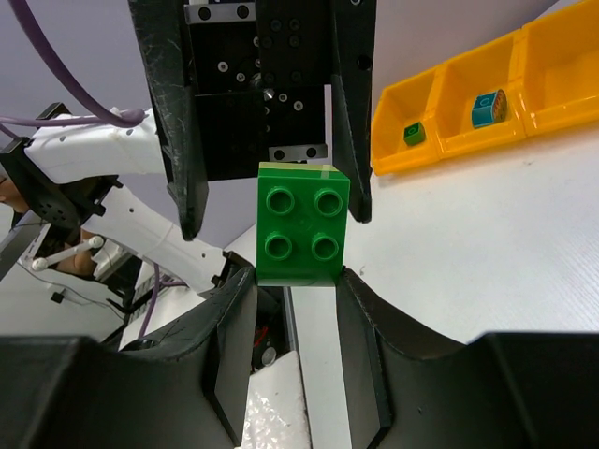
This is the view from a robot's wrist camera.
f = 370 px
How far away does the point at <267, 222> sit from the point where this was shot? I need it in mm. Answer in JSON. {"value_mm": 128}
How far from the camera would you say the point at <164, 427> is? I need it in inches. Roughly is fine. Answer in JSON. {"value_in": 2}
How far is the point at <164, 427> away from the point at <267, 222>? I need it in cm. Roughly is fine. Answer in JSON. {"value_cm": 8}
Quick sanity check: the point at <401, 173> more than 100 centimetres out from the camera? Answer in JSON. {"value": false}
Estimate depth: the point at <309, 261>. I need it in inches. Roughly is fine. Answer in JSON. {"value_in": 5}
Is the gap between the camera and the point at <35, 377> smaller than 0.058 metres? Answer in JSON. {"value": true}
